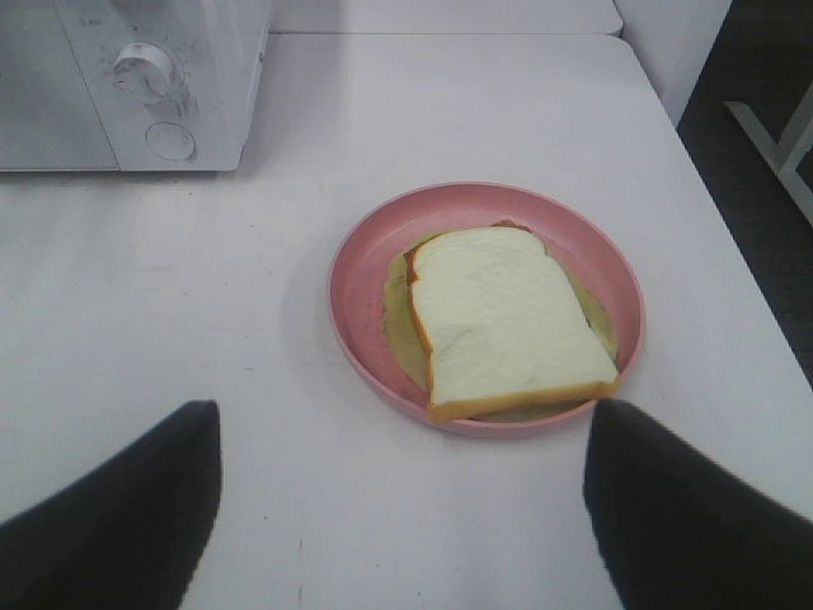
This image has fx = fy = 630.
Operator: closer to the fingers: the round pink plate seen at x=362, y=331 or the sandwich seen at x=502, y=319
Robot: The sandwich.
